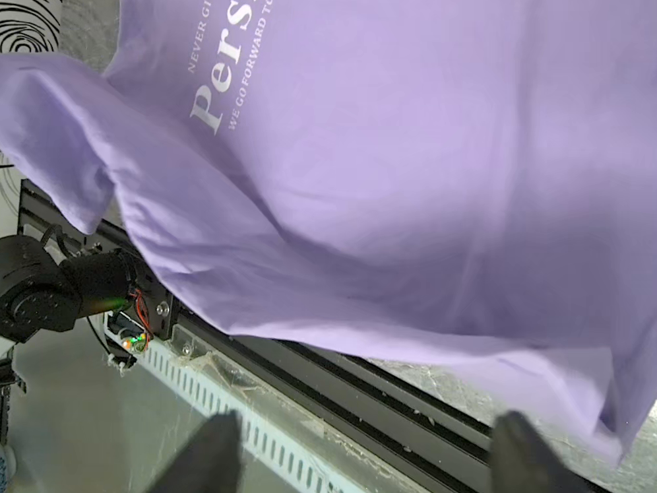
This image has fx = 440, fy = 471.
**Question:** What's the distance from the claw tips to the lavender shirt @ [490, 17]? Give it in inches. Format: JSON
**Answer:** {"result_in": 10.3}

